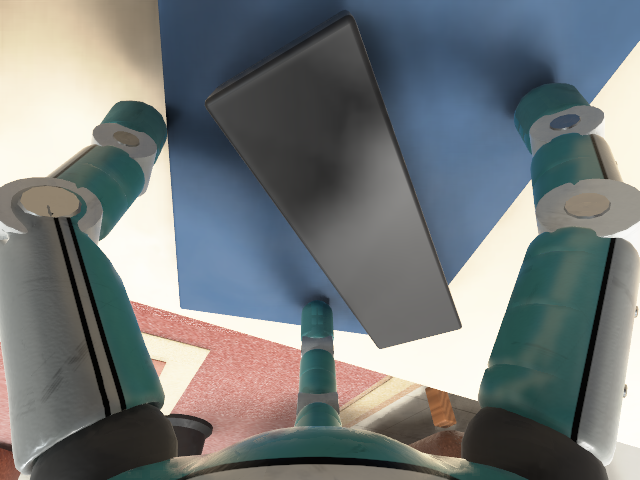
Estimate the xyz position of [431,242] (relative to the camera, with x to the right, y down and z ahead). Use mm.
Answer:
(47, 1, 131)

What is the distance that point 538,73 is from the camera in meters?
0.105

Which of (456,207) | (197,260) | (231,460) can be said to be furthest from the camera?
(197,260)

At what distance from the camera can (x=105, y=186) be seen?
7.5 centimetres

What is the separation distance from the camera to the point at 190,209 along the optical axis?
0.141m

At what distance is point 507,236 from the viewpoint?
0.627 feet

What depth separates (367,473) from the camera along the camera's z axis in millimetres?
28

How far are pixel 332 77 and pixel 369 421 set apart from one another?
7.183ft

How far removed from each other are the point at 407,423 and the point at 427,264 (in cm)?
218.8

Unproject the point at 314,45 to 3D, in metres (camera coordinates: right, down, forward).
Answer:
(-0.001, -0.053, 0.084)

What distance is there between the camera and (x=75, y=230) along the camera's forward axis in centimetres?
6.2

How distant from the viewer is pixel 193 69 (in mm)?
104

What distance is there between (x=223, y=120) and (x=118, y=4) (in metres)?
0.071

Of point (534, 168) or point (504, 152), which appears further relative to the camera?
point (504, 152)

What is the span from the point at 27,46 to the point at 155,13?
0.056m

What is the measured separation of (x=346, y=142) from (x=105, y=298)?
3.09 inches

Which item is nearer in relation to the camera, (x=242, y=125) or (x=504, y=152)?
(x=242, y=125)

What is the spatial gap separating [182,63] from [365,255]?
0.098 metres

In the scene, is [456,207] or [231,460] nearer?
[231,460]

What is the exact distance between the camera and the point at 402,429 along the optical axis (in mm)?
2007

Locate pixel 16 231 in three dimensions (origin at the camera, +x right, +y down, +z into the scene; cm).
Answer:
(-5.6, -0.2, 5.7)

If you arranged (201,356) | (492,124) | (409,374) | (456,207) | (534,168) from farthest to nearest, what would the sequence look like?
(201,356)
(409,374)
(456,207)
(492,124)
(534,168)

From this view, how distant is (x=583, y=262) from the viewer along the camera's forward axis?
0.056 m
